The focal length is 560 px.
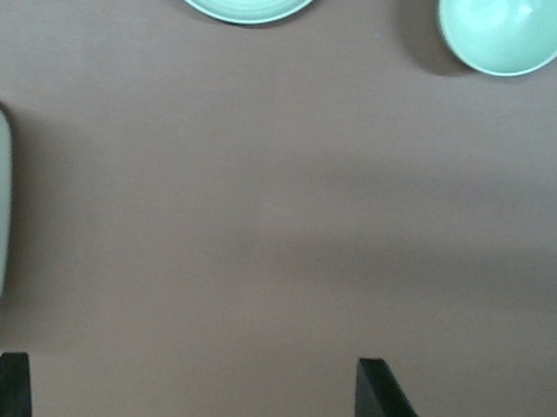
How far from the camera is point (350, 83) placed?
0.595m

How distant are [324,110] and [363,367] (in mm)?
477

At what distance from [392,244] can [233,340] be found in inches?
8.31

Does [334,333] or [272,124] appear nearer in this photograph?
[272,124]

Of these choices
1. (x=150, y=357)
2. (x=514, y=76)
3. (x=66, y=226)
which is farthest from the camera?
(x=150, y=357)

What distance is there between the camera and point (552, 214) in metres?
0.646

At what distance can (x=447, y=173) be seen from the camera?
0.625 meters

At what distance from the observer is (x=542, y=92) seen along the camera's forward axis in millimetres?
615

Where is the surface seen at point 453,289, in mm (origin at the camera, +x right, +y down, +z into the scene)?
(197, 91, 655)

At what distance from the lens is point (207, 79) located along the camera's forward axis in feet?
1.904

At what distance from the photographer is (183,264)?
622mm

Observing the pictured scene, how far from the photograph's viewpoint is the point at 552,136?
62.6 centimetres

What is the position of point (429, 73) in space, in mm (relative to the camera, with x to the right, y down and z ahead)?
(160, -145, 600)

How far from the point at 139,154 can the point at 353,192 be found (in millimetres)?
238

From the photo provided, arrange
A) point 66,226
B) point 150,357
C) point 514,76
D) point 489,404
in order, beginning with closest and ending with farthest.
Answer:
point 514,76, point 66,226, point 150,357, point 489,404

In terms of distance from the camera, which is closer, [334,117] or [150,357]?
[334,117]

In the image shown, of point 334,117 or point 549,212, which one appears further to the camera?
point 549,212

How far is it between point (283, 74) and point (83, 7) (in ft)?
0.728

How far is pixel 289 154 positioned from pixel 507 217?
0.256 m

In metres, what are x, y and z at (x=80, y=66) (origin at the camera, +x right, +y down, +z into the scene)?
(-0.211, -0.151, 0.565)

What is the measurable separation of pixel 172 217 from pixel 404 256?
0.265m

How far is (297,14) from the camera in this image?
57.4 centimetres

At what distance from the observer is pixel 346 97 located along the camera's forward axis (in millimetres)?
598
